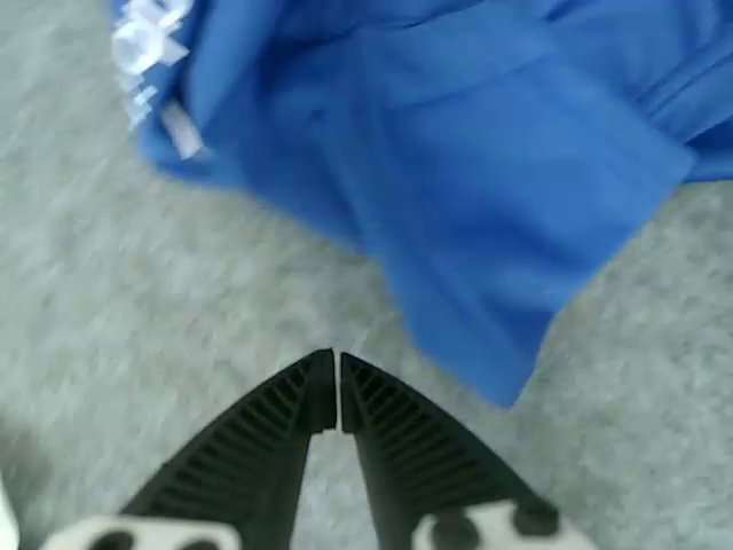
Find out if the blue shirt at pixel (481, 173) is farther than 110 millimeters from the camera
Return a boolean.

True

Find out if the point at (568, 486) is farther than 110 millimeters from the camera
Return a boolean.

True

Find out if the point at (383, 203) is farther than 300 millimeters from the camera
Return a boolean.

False

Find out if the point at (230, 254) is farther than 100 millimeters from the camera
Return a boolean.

True

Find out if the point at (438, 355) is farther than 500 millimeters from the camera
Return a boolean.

False

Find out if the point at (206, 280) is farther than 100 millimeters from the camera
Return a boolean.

True

